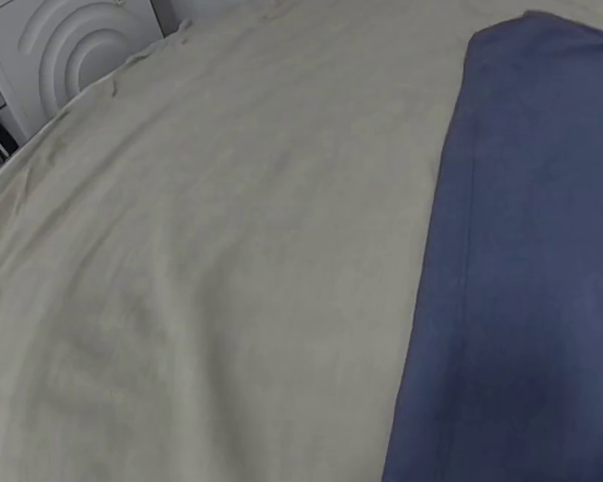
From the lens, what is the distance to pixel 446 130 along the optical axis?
25.2 cm

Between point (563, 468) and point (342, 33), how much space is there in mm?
515

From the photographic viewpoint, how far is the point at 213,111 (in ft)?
1.299

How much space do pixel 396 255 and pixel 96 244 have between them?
0.218 metres

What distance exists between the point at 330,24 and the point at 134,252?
1.438 feet

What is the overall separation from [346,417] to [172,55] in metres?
0.781

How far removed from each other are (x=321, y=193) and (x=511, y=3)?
46.8 centimetres

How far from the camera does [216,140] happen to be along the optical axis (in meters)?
0.341

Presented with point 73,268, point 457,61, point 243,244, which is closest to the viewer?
point 243,244

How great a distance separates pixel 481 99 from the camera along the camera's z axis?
261 millimetres

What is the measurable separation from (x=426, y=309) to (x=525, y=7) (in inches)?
20.11

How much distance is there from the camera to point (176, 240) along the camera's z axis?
0.828 feet

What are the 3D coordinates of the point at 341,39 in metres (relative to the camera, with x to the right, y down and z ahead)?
(0.032, -0.235, 0.468)

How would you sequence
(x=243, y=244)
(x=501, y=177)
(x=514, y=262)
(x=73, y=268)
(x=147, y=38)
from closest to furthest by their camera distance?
(x=514, y=262)
(x=501, y=177)
(x=243, y=244)
(x=73, y=268)
(x=147, y=38)

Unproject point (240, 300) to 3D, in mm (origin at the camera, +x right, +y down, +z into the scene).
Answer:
(-29, 26, 196)

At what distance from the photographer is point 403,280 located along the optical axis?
17.3 centimetres

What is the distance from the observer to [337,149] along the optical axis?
27.1 centimetres

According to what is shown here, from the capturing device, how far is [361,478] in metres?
0.118

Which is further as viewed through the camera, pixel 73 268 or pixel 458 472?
pixel 73 268

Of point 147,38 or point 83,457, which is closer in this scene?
point 83,457

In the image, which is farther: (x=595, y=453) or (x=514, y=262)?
(x=514, y=262)

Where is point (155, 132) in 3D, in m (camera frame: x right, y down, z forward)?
(-0.148, -0.110, 0.412)

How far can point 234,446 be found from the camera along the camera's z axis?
0.141 m
